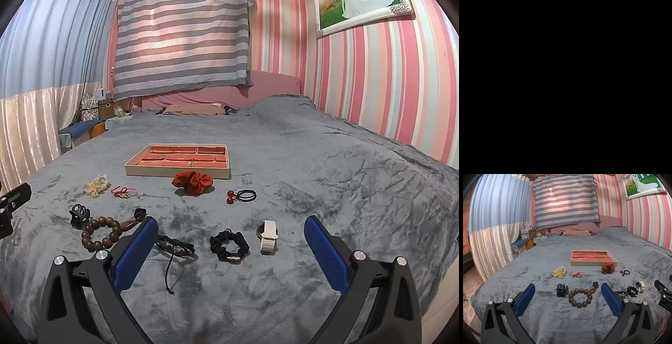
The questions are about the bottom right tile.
The cream fabric flower near (559, 272) is roughly 8 centimetres across.
The scene depth at the rust scrunchie near (608, 268) is 40 centimetres.
